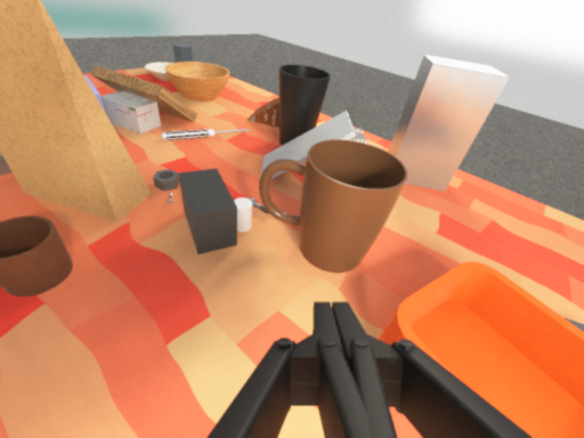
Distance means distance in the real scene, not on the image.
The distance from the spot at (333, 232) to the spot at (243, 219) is 4 inches.
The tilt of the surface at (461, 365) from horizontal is 0 deg.
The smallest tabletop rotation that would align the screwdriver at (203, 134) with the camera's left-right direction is 26 deg.
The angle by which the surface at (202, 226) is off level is 90 deg.
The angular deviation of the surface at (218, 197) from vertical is 90 deg.
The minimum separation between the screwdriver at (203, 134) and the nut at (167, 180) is 4 inches.
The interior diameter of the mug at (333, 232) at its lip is 3 inches.
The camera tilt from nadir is 50 deg.
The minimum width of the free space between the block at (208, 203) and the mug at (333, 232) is 1 inch.
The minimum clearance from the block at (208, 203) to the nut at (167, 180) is 2 inches.
